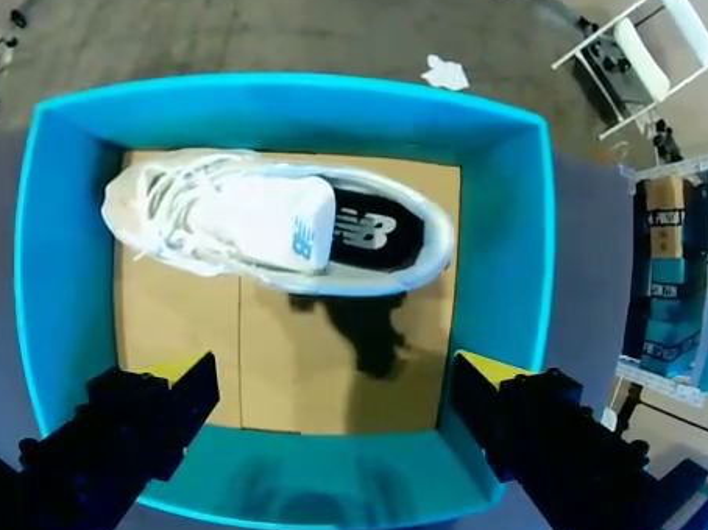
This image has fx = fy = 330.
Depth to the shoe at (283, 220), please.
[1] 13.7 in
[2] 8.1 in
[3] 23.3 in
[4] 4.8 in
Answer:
2
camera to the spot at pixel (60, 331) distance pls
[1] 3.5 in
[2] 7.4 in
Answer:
2
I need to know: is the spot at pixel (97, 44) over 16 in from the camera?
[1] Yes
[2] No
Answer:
1
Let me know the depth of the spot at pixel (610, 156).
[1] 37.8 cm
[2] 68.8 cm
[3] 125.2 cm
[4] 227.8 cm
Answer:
3
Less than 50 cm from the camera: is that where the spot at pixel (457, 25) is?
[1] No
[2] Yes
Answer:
1
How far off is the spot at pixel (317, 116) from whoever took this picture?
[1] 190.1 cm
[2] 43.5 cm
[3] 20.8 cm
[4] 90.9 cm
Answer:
3
